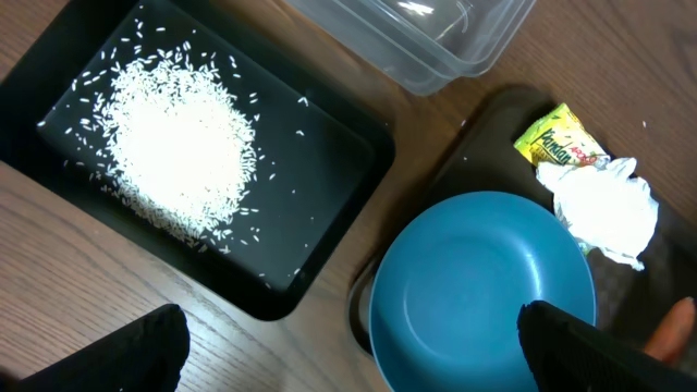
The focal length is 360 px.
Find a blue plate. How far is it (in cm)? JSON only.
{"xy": [485, 256], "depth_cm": 34.0}
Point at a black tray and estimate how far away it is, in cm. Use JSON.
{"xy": [330, 163], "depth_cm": 32.5}
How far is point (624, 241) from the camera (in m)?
0.34
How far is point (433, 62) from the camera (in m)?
0.26
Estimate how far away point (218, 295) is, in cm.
29.7
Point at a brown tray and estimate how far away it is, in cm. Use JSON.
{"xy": [485, 167], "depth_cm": 34.6}
